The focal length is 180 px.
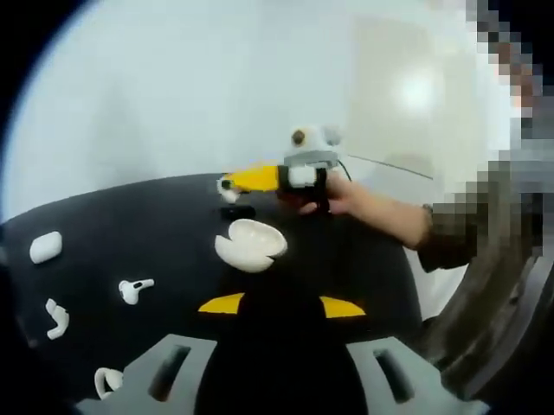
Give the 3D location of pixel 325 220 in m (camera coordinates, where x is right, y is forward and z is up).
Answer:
(0.079, 0.330, -0.015)

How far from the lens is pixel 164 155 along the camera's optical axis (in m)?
0.516

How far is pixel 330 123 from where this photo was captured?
594 mm

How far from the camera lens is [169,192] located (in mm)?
374

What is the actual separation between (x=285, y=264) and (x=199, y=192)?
32.3 centimetres

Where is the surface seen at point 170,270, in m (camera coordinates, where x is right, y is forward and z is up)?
(-0.099, 0.135, -0.051)

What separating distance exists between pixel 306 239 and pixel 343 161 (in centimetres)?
47.7

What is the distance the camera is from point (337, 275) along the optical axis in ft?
0.553

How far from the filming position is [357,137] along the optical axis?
1.879ft

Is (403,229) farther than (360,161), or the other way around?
(360,161)

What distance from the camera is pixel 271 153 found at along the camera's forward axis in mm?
728

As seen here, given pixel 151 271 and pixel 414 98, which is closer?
pixel 151 271

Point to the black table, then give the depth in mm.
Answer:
(130, 233), 170 mm

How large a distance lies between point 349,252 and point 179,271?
7.60 inches

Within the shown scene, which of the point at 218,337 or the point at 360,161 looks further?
the point at 360,161

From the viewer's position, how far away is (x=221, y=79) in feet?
1.906

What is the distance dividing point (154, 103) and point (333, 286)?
26.46 inches

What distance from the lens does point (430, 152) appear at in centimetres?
46.6
